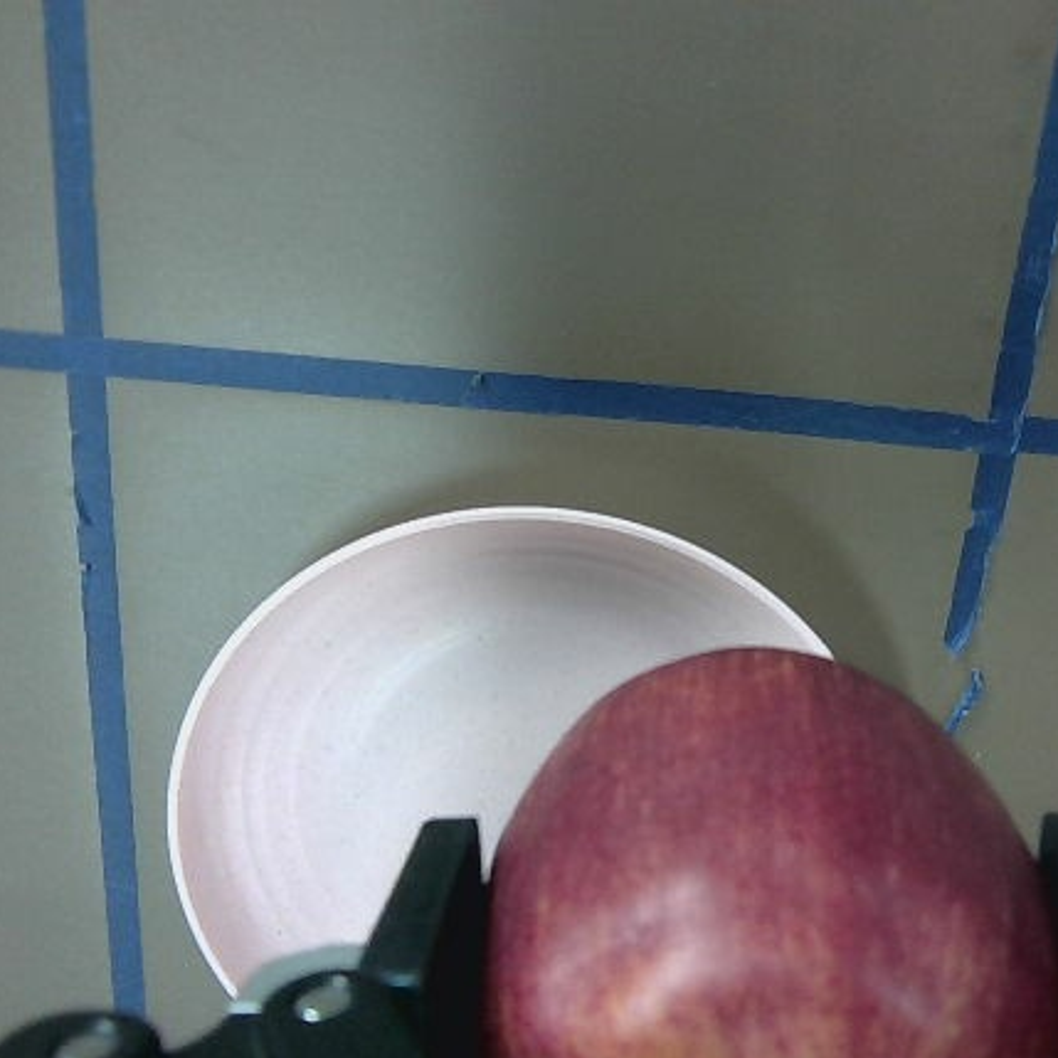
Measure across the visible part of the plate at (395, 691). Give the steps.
Real size ~ 16.4 cm
Edge pixels: (170, 855), (683, 540)
Size in the image = sqrt((683 - 170)**2 + (855 - 540)**2) = 602 px
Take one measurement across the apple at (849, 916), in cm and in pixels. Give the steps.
Real size ~ 6.1 cm
Edge pixels: (492, 916), (1046, 916)
Size in the image = 1046 - 492 = 554 px
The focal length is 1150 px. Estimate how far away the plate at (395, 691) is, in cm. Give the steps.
Depth = focal length * real size / size in the image = 1150 * 16.4 / 602 = 31.3 cm
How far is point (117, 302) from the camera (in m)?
0.292
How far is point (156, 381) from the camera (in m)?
0.299
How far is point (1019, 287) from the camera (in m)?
0.294
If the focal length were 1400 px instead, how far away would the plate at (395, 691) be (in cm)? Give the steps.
Depth = focal length * real size / size in the image = 1400 * 16.4 / 602 = 38.1 cm
